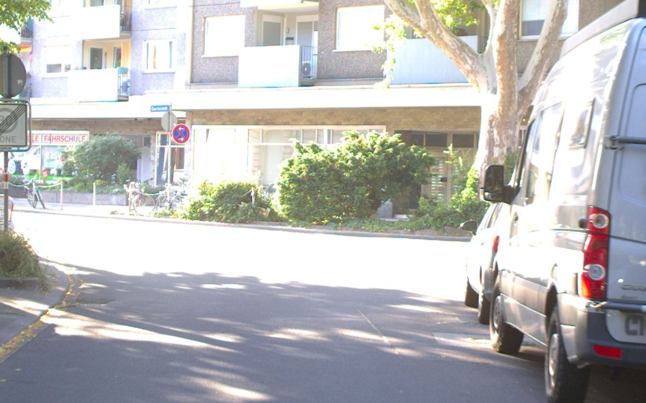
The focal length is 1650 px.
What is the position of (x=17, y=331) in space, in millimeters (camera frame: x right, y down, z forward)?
(-2865, 1216, 15448)

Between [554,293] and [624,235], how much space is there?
191 cm

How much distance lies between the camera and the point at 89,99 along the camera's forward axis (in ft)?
244

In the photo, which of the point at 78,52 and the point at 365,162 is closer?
the point at 365,162

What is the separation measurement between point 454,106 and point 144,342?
118ft

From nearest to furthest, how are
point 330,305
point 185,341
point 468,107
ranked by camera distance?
point 185,341
point 330,305
point 468,107

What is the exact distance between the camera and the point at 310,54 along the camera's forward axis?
5459 cm

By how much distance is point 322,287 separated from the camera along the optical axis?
73.4 feet

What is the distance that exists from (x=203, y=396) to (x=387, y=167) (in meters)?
30.8

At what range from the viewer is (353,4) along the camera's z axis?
178 feet

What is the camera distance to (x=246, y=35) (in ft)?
191

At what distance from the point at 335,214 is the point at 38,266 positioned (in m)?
22.9

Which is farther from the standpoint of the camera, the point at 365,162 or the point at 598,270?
the point at 365,162

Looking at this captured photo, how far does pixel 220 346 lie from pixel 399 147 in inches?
1160

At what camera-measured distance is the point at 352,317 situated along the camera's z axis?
18164 mm

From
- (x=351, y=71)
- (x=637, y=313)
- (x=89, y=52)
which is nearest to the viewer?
(x=637, y=313)

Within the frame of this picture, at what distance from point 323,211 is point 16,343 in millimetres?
28878

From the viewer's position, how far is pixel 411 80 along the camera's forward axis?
51.2 m

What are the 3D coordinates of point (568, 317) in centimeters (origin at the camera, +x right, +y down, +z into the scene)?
(171, 81, 1157)

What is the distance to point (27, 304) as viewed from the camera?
724 inches

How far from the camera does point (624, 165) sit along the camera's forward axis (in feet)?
33.5

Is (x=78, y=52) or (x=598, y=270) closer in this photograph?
(x=598, y=270)

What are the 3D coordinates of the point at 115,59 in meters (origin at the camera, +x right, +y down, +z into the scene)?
(-9.42, -6.39, 74.81)
